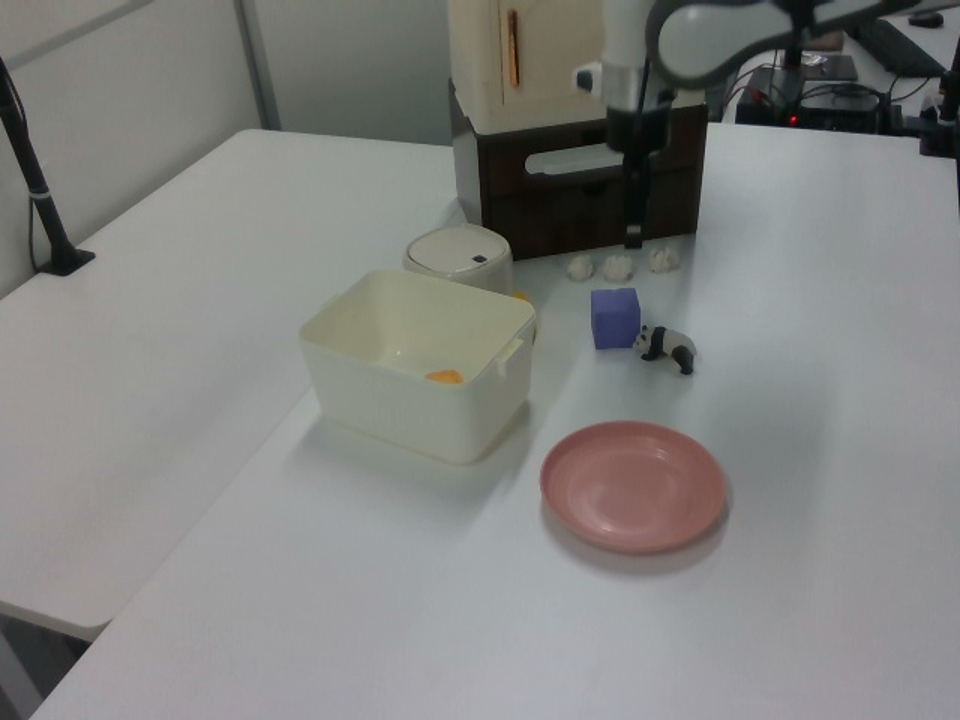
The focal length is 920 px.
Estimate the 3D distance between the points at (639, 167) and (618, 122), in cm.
5.8
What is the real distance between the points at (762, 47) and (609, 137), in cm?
24.4
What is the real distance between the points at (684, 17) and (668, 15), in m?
0.018
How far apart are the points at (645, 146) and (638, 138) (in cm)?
1.3
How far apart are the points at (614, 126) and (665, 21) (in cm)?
19.1
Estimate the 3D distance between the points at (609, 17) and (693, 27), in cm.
14.9
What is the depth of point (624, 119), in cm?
104.7
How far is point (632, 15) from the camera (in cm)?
97.3
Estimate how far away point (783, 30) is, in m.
0.851
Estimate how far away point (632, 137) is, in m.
1.055
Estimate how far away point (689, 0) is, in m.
0.870
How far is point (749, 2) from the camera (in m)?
0.849
